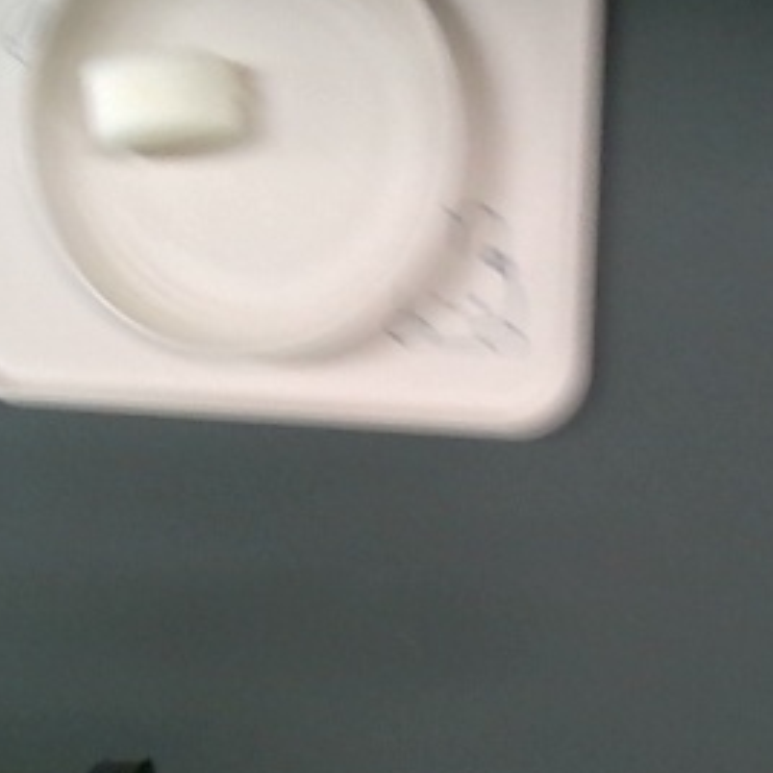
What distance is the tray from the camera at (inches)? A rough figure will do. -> The range from the camera to the tray is 19 inches.
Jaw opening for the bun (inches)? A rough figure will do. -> From the image, the width of the bun is estimated at 2 inches.
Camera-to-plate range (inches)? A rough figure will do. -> The estimated depth of the plate from the camera is 20 inches.
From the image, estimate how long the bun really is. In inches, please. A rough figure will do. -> The true length of the bun, not its pixel size, is 3 inches.
